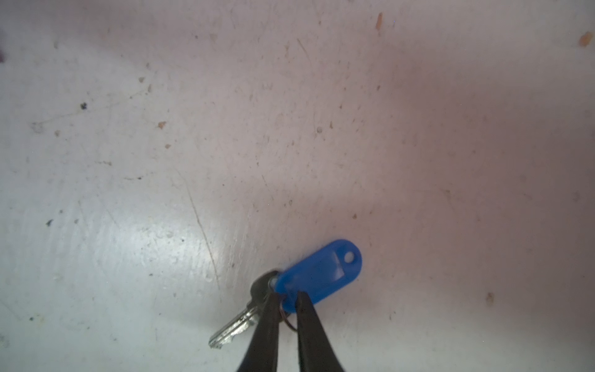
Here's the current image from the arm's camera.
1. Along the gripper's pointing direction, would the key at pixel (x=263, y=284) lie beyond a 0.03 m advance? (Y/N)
N.
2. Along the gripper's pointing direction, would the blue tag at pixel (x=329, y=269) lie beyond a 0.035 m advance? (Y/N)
N.
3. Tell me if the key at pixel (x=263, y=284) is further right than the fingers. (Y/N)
N.
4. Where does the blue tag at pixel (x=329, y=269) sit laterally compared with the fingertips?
Right 24 mm.
